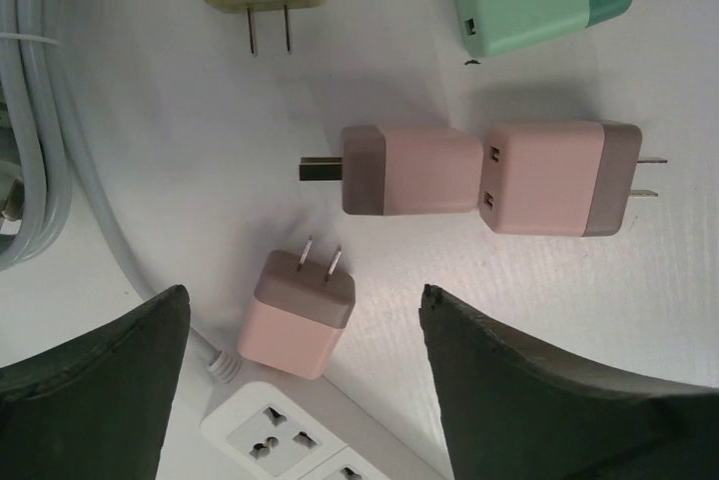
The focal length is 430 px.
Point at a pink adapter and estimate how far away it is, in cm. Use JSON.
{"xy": [305, 292], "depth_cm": 17.6}
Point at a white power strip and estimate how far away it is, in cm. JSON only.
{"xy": [284, 422], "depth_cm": 19.7}
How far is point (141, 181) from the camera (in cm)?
19.1
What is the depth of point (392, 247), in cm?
19.4
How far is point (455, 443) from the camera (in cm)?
11.4
